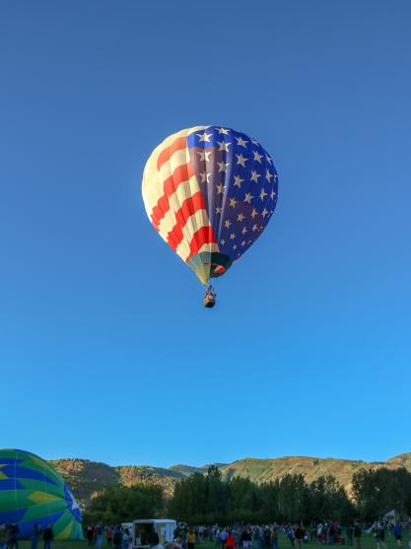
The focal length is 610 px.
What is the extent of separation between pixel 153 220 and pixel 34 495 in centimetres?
1712

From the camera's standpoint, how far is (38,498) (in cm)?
3499

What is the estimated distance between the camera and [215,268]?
32.0 meters

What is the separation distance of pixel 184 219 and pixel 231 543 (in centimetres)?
1573

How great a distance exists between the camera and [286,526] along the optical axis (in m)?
73.1

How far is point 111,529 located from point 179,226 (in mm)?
23602

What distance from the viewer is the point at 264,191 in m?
33.4

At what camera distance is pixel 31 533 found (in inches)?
1333

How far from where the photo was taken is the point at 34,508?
34.4 m

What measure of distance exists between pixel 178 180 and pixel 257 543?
87.7 ft

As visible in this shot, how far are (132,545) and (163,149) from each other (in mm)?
23021

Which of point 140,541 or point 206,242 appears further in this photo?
point 140,541

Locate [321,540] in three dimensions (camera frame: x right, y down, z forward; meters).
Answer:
(8.88, 20.30, 46.66)

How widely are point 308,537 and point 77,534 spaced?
28372 millimetres

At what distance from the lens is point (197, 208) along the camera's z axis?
31.4m

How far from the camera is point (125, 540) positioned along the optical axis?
31602 millimetres

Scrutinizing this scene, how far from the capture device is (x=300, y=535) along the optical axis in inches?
1320

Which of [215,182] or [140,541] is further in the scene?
[140,541]

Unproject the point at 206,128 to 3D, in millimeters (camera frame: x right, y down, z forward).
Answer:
(55, -7947, 32933)

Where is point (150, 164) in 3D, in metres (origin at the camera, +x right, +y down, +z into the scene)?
(-3.11, -6.23, 34.15)
